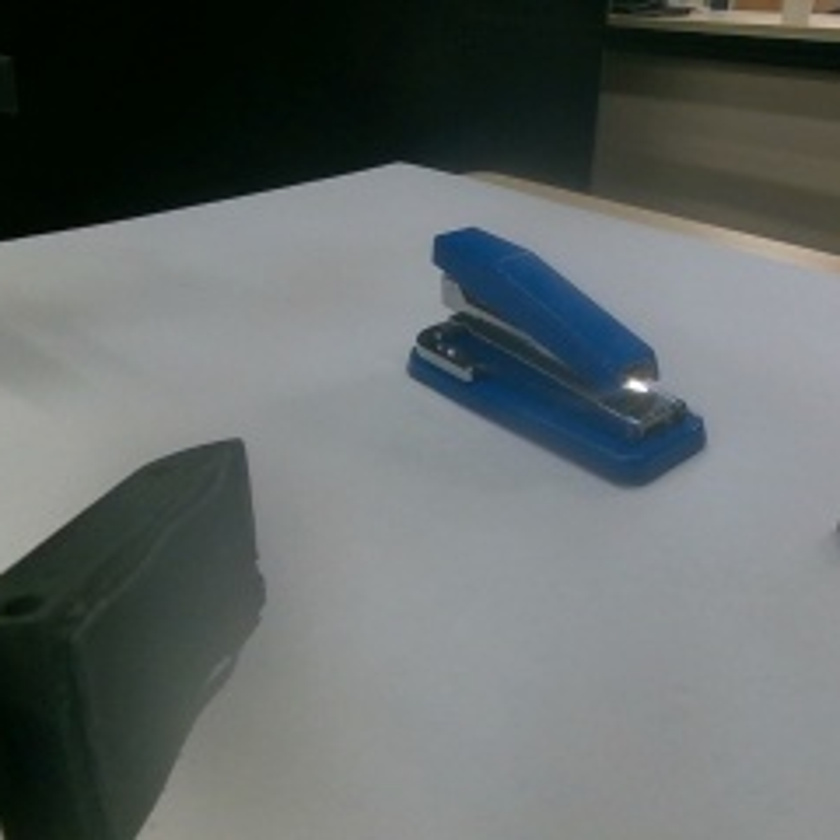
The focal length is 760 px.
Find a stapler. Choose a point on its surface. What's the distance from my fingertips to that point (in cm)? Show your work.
Where the fingertips would meet: at (587, 463), depth: about 11.2 cm
Stapler: at (530, 358), depth: about 30.5 cm
Forward = object depth - fingertip depth = 30.5 - 11.2 = 19.3 cm
Right of the fingertips: about -0.8 cm
Down from the fingertips: about -3.1 cm
Total distance = sqrt(forward^2 + right^2 + down^2) = sqrt(19.3^2 + (-0.8)^2 + (-3.1)^2) = 19.6 cm
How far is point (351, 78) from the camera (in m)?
0.909
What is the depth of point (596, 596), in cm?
22.2
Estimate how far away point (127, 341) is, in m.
0.371
